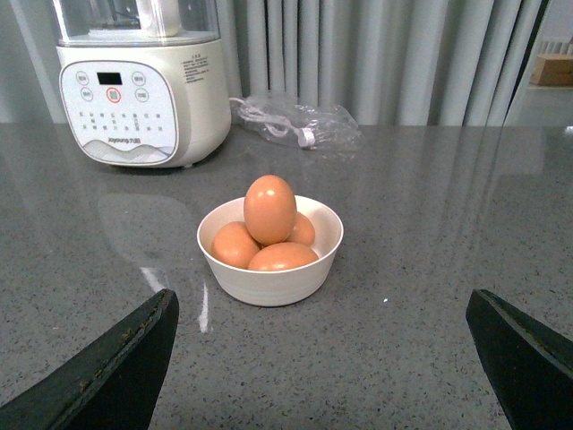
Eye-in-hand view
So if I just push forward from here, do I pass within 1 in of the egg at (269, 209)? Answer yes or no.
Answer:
No.
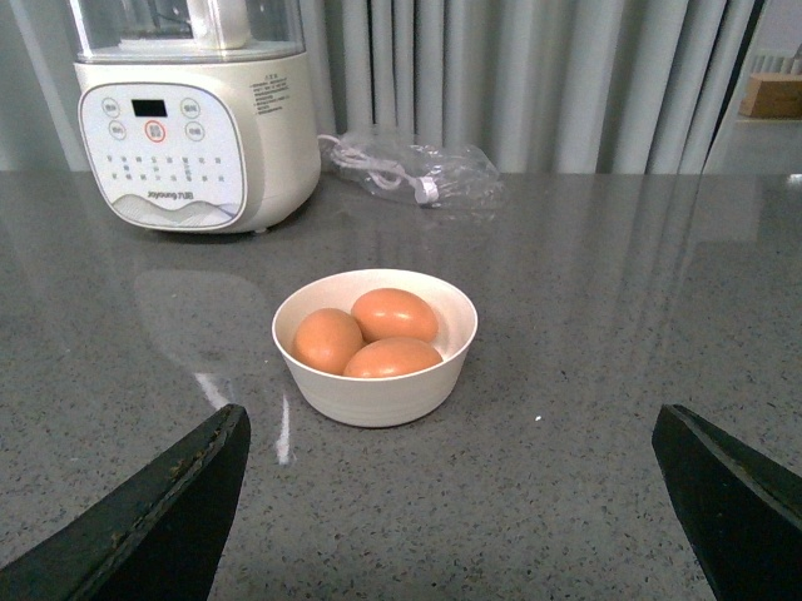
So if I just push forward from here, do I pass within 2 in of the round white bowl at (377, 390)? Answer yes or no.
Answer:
No.
